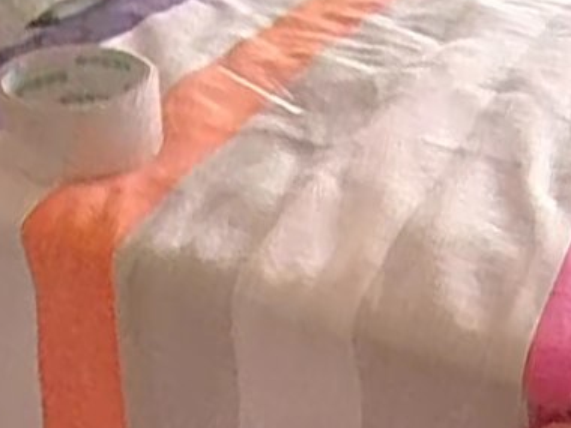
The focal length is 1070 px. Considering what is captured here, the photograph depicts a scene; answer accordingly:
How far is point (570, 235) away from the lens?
19.31 inches

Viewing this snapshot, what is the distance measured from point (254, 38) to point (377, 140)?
188mm

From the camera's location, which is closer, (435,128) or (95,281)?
(95,281)

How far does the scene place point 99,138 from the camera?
563 millimetres

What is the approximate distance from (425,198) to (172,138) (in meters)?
0.15

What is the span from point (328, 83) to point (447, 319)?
24.4 cm

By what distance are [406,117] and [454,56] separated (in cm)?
11.1

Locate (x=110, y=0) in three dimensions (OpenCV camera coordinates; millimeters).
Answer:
(-127, -155, 784)

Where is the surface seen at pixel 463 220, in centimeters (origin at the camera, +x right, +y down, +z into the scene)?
(8.6, 0.3, 51.1)

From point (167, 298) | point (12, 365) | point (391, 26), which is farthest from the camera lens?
point (391, 26)

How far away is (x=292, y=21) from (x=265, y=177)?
0.25m

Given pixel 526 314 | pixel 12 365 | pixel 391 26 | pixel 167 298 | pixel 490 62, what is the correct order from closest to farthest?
pixel 526 314, pixel 167 298, pixel 12 365, pixel 490 62, pixel 391 26

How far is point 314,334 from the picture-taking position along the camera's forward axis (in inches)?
19.07

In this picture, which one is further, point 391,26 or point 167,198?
point 391,26

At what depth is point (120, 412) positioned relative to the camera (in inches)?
22.02

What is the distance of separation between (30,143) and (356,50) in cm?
25.3

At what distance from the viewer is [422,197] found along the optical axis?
525mm

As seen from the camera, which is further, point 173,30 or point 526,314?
point 173,30

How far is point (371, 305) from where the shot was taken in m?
0.46

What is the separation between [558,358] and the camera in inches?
17.12

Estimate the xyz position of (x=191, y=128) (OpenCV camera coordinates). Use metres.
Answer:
(-0.053, -0.048, 0.604)

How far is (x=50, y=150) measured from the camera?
0.56 meters

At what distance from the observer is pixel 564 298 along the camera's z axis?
0.46 meters
